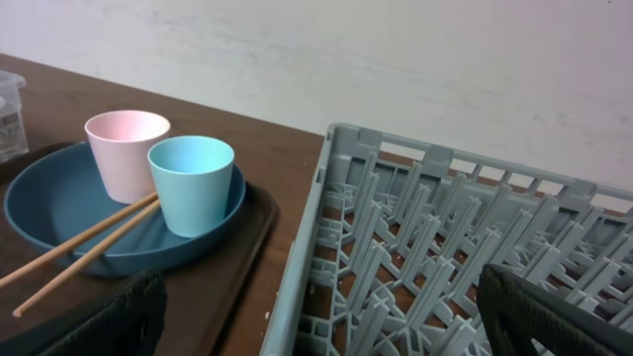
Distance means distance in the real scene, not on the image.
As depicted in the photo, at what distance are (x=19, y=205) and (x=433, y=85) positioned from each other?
0.552 m

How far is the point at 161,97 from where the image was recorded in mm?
625

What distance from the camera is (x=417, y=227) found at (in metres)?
0.374

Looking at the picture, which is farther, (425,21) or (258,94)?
(258,94)

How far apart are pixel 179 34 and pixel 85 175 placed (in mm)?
346

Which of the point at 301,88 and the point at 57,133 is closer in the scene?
the point at 57,133

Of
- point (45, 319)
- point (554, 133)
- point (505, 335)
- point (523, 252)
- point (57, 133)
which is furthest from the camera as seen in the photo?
point (554, 133)

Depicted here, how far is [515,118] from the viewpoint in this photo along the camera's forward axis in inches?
21.09

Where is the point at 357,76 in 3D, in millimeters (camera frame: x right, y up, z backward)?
(76, 172, -552)

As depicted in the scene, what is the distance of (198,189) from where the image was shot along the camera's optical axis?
0.902ft

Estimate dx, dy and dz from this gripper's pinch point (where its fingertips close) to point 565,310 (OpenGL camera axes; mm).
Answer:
(53, 7, 29)

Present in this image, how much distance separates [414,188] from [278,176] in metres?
0.188

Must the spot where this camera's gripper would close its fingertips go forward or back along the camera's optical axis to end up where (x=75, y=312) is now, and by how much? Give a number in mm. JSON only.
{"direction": "back", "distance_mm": 29}

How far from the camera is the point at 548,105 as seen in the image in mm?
517

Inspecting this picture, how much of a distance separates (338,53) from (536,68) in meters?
0.311

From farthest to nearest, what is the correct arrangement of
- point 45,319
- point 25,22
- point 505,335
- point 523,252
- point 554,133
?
point 25,22, point 554,133, point 523,252, point 45,319, point 505,335

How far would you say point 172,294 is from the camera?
0.877ft

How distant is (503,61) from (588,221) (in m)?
0.263

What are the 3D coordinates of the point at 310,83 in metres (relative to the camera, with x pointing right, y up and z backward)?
(-0.006, 0.166, -0.573)

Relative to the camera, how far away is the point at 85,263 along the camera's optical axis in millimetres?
225

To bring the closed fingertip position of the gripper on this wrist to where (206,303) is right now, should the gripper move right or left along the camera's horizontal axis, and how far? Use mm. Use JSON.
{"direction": "left", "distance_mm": 89}

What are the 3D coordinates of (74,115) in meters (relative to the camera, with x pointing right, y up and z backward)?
(-0.378, 0.097, -0.502)

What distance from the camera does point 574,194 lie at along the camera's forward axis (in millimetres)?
402

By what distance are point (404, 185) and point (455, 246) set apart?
0.329 feet

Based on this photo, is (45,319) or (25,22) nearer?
(45,319)

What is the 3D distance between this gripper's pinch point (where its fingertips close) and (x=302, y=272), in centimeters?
10.2

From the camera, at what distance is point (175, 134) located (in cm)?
50.9
